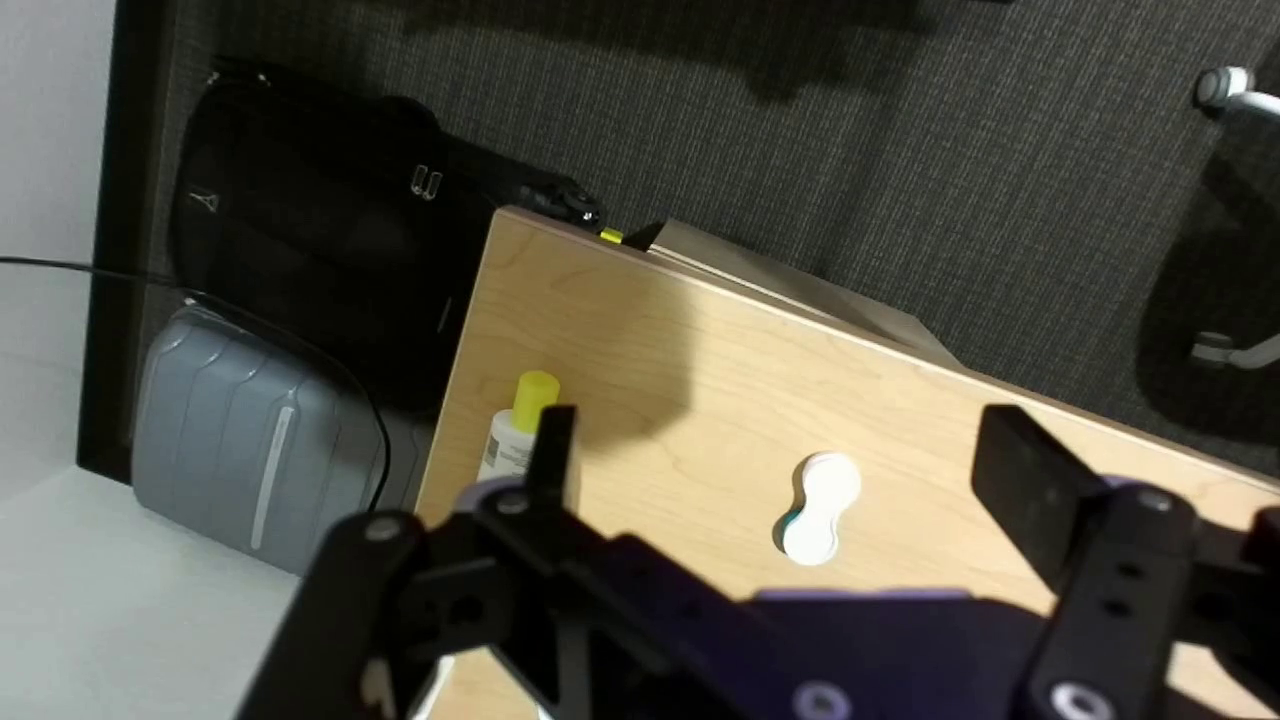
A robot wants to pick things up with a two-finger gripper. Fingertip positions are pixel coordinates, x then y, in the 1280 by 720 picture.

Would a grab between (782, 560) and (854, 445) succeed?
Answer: Yes

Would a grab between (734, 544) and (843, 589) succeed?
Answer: No

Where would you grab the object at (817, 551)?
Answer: [[778, 492], [858, 518]]

